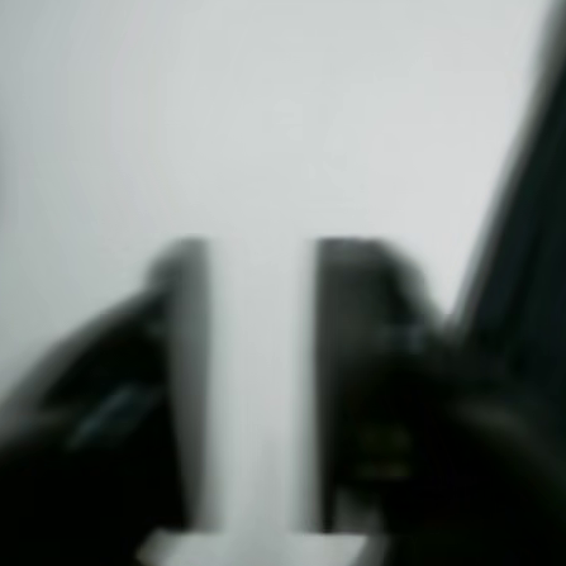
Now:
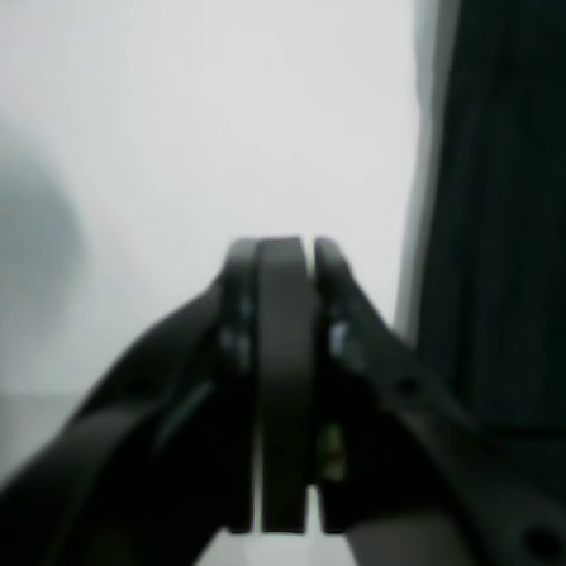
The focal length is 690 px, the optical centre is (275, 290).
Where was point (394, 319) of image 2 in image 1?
[476, 239]
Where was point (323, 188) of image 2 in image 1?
[441, 122]
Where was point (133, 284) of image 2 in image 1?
[260, 163]
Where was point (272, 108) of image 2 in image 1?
[413, 49]
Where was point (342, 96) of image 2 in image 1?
[472, 54]
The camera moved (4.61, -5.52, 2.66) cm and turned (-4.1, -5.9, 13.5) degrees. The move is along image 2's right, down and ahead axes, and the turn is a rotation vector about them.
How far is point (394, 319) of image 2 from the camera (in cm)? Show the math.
Match in image 1: (476, 239)
Lens distortion: small
Without the rotation = (476, 239) rotated by (4.1, 5.9, -13.5) degrees = (533, 130)
Disparity in y = 130 − 319 = -189 px
Pixels from centre = 130 − 290 = -160 px
Depth = (focal length × move down − pixels from centre × move ahead) ÷ disparity = (690 × (-5.52) − (-160) × 2.66) ÷ (-189) = (-3808.8 − (-425.6)) ÷ (-189) = -3383.2 ÷ (-189) = 17.9 cm
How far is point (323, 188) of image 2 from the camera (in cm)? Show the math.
Match in image 1: (441, 122)
Lens distortion: small
Without the rotation = (441, 122) rotated by (4.1, 5.9, -13.5) degrees = (470, 19)
Disparity in y = 19 − 188 = -169 px
Pixels from centre = 19 − 290 = -271 px
Depth = (focal length × move down − pixels from centre × move ahead) ÷ disparity = (690 × (-5.52) − (-271) × 2.66) ÷ (-169) = (-3808.8 − (-720.86)) ÷ (-169) = -3087.94 ÷ (-169) = 18.3 cm
